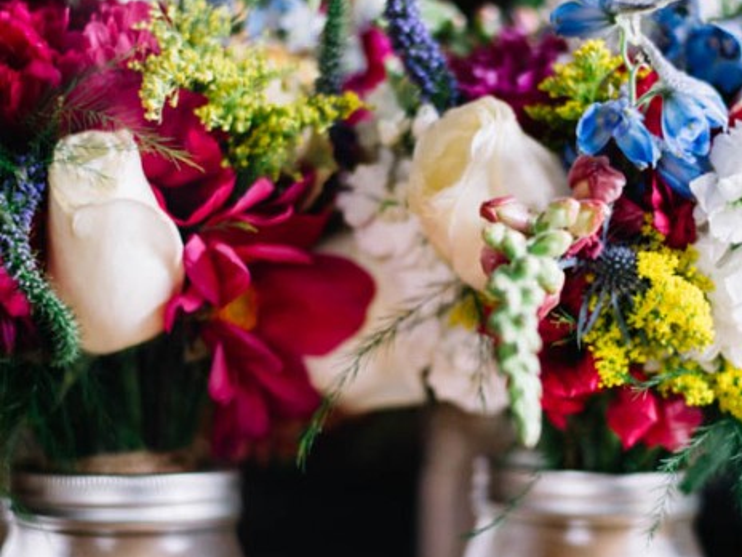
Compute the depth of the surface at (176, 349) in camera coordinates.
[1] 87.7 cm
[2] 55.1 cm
1
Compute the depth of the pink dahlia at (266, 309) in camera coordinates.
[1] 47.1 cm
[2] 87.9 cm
2
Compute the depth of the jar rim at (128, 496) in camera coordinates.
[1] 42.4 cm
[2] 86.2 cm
2
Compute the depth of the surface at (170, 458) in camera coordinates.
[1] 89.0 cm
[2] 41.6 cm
1
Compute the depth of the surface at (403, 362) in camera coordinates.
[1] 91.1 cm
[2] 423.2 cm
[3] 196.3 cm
1
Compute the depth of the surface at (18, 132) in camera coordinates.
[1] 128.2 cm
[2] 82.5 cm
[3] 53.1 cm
2
